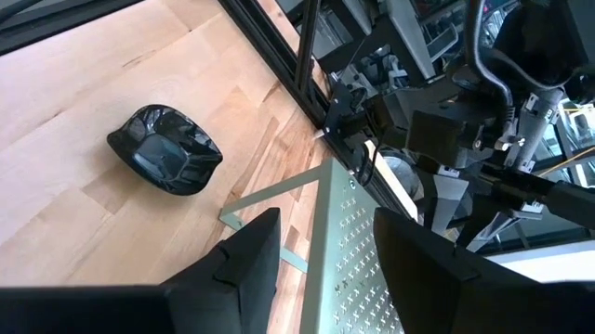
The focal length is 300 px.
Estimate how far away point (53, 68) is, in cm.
24.1
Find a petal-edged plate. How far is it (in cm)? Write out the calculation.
Location: (166, 147)
Edges: (131, 117), (206, 184)
Span in pixels = √((206 − 131)² + (184 − 117)²) = 101 px
Actual span ≈ 8.8 cm
Distance = focal length × actual span / span in pixels = 300 × 8.8 / 101 = 26.1 cm
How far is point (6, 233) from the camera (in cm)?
18.9
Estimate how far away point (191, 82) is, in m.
0.355
